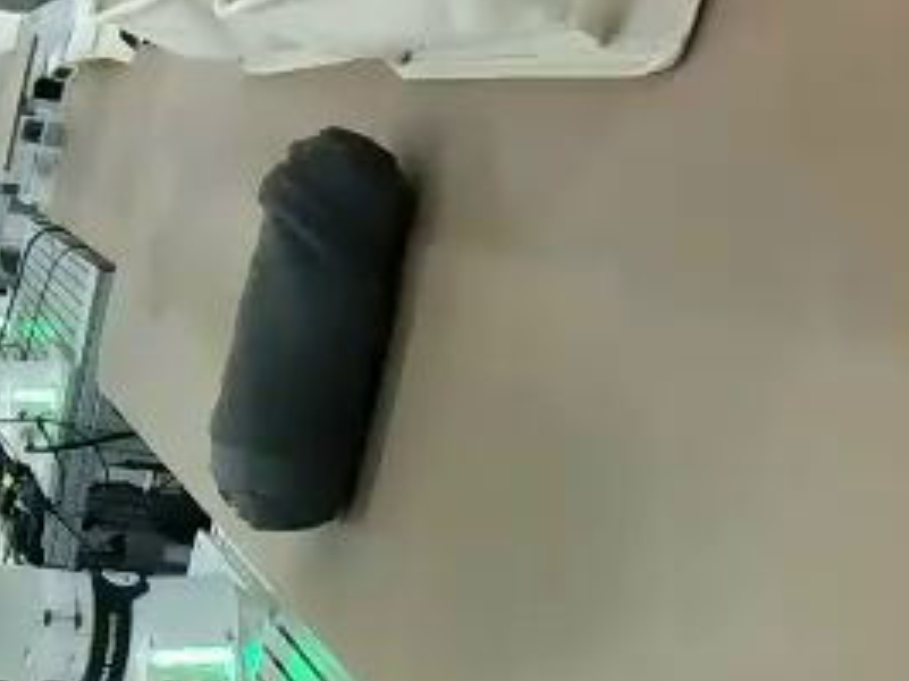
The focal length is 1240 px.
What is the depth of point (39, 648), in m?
1.077
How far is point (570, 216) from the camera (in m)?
0.517
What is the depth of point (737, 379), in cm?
41.8
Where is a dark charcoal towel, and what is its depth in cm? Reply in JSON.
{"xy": [304, 325], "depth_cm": 61.9}
